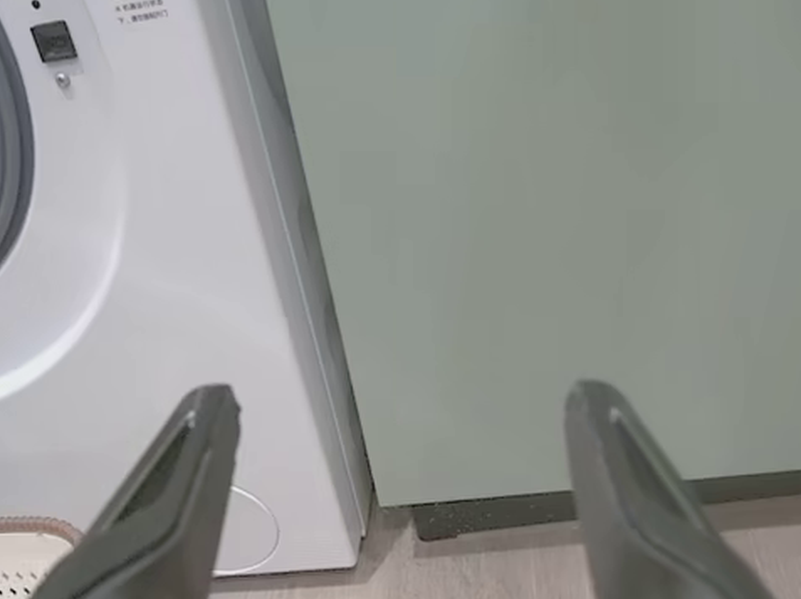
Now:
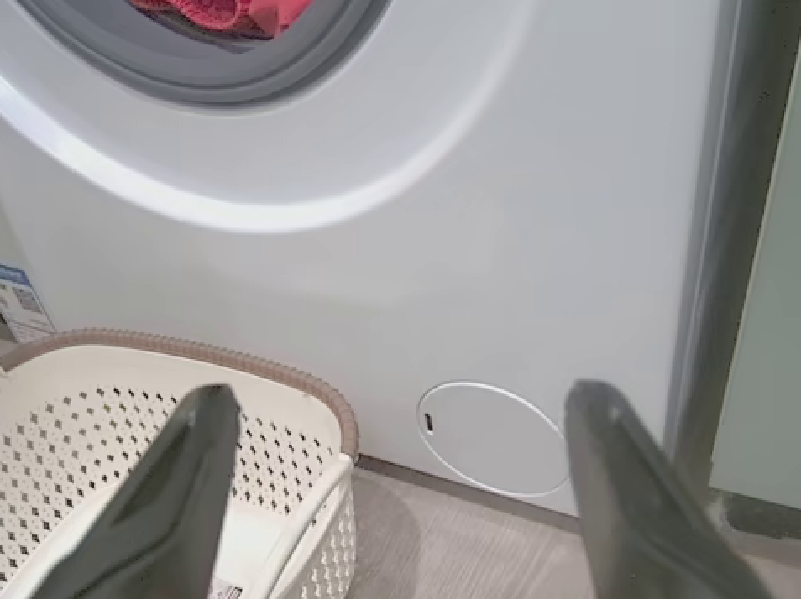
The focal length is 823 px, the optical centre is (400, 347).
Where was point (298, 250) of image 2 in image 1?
[4, 417]
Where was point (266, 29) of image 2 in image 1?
out of view
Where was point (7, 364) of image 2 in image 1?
out of view
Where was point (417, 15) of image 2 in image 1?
[50, 217]
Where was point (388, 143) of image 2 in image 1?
[56, 313]
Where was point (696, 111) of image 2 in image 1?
[257, 241]
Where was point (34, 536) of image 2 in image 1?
out of view
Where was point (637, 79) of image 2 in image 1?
[212, 229]
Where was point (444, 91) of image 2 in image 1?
[86, 265]
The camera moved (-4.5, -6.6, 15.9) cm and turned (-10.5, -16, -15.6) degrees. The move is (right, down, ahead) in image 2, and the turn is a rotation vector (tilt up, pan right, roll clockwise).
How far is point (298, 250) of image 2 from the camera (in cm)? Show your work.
Match in image 1: (4, 417)
Lens distortion: small
Without the rotation = (4, 417) rotated by (10.5, 16, 15.6) degrees = (271, 196)
Parallax in y = 196 - 250 = -54 px
Pixels from centre = 196 - 347 = -151 px
Depth = (focal length · move down - pixels from centre · move ahead) / parallax = (823 · (-6.6) - (-151) · 15.9) / (-54) = (-5431.8 - (-2400.9)) / (-54) = -3030.9 / (-54) = 56.1 cm
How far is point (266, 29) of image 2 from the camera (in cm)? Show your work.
Match in image 1: out of view, so can't triangulate
Depth ≈ 57.7 cm
